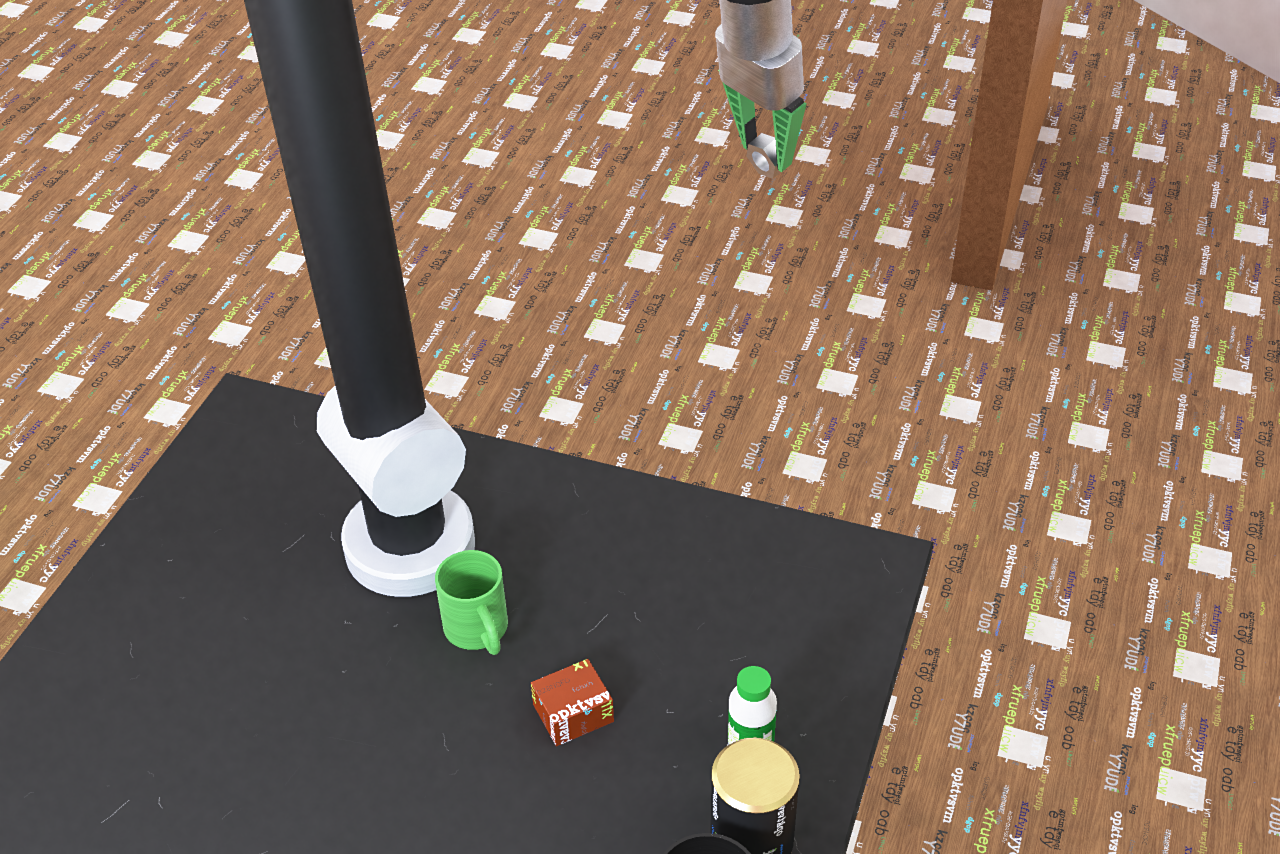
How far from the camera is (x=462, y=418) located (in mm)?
3091

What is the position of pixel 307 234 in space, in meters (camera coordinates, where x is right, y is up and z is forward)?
(-0.281, 0.163, 1.340)

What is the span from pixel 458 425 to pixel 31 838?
1698mm

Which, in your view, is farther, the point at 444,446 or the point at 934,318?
the point at 934,318

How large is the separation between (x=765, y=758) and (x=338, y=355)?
0.521 m

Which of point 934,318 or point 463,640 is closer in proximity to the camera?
point 463,640

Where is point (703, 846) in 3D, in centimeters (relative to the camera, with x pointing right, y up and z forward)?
(5.3, -34.8, 131.6)

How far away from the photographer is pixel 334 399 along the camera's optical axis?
1541mm

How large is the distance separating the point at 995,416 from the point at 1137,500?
0.317m

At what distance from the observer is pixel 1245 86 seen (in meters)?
3.862

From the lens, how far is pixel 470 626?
60.99 inches

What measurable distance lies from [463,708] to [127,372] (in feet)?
6.329

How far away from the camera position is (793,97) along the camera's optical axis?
1.544 metres

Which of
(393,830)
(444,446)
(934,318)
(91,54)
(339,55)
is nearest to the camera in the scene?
(339,55)

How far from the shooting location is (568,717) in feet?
4.824

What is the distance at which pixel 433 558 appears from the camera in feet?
5.299

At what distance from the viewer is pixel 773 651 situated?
1566 millimetres

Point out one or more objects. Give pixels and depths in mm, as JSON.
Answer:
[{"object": "mug", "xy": [474, 614], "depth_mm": 1537}, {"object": "nut", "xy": [763, 155], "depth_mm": 1638}]
